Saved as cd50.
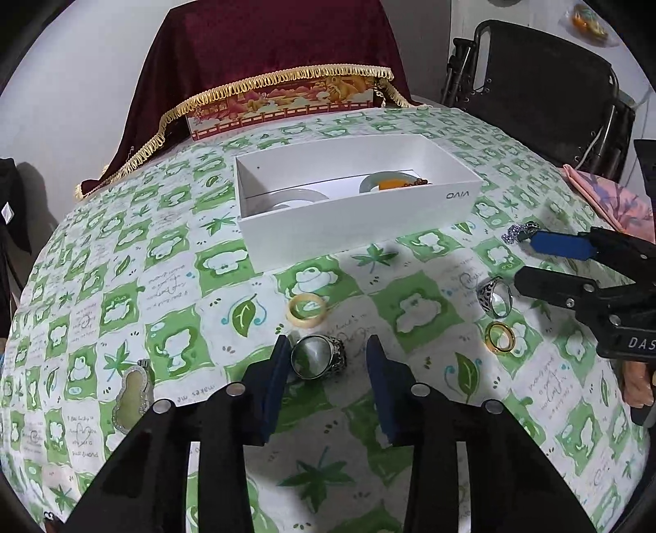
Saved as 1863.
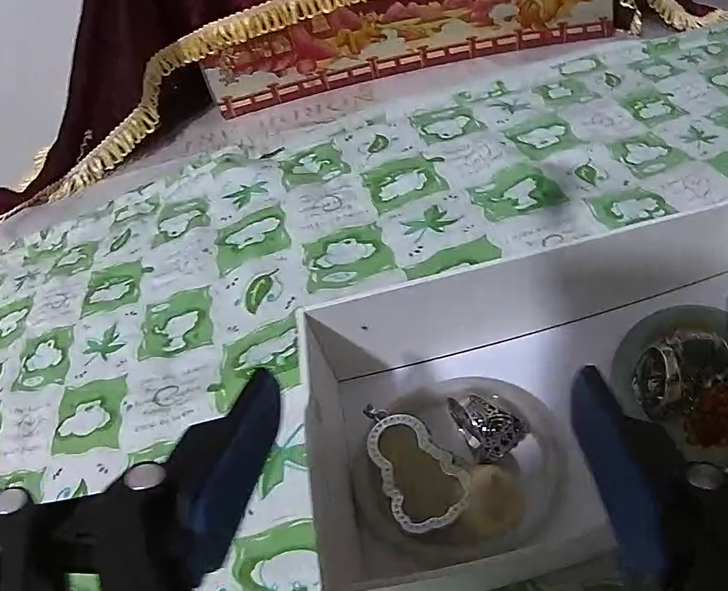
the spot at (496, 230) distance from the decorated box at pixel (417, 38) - 26.4cm
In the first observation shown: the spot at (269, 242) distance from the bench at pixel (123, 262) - 14.9cm
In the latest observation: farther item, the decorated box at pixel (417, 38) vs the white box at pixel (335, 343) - the decorated box
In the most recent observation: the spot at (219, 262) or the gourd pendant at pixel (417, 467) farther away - the spot at (219, 262)
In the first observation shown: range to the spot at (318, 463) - 8.9cm
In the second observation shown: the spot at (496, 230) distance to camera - 23.5cm
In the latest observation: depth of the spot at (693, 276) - 18.0cm
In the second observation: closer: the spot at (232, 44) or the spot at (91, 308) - the spot at (91, 308)
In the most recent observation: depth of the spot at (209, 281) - 26.4cm
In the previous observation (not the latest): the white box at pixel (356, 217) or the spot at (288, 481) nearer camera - the spot at (288, 481)
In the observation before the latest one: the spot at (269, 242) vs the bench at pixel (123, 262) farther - the bench at pixel (123, 262)
